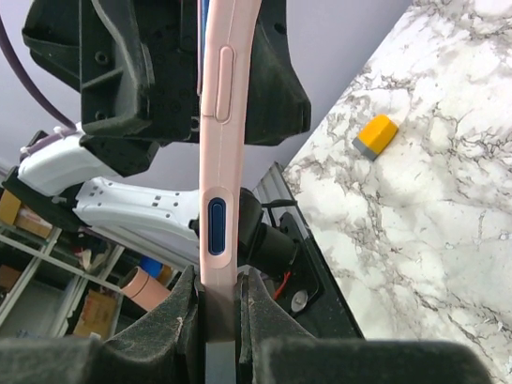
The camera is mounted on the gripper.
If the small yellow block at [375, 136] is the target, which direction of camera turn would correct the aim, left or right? Right
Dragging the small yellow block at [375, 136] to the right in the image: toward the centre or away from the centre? Away from the centre
